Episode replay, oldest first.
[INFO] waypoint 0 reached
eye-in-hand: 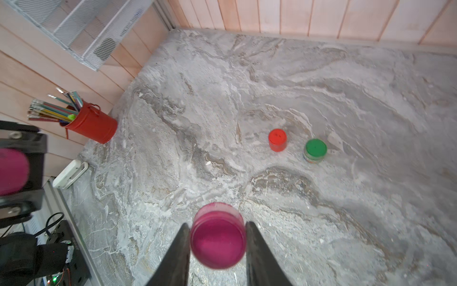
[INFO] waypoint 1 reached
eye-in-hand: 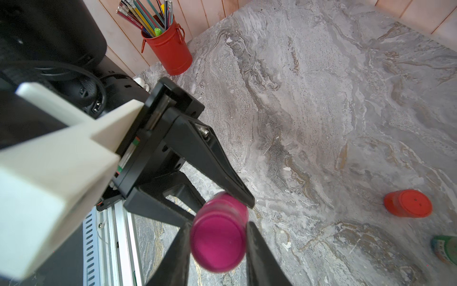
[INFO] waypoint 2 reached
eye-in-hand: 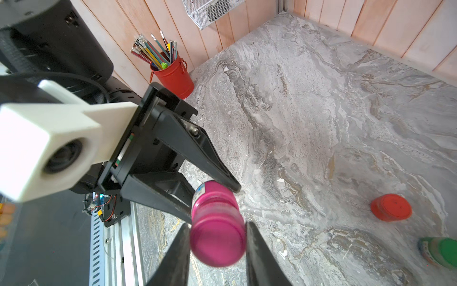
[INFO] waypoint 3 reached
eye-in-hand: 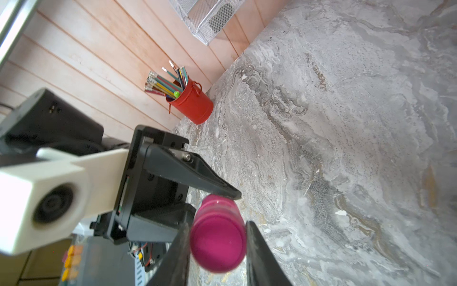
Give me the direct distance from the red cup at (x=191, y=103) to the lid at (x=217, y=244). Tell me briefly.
approx 41.7 cm
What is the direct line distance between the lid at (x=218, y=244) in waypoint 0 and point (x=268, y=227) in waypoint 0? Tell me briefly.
About 23.2 cm.
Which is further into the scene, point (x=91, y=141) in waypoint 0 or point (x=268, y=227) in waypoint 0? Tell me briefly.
Point (x=91, y=141) in waypoint 0, by depth.
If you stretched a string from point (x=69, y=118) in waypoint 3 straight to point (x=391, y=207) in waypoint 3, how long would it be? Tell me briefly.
roughly 37.3 cm
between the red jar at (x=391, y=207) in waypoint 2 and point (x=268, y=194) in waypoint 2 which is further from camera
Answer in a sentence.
The more distant is point (x=268, y=194) in waypoint 2.
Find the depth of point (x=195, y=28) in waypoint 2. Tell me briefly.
About 57.6 cm.
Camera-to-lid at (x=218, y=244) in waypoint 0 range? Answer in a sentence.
It's roughly 8.3 cm from the lens.
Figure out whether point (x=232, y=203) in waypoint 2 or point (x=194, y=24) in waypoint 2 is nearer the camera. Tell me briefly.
point (x=232, y=203) in waypoint 2
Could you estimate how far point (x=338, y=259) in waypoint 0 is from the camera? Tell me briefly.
Depth: 23.2 cm.
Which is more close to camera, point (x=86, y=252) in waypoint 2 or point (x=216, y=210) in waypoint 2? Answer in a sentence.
Pretty sure it's point (x=216, y=210) in waypoint 2.
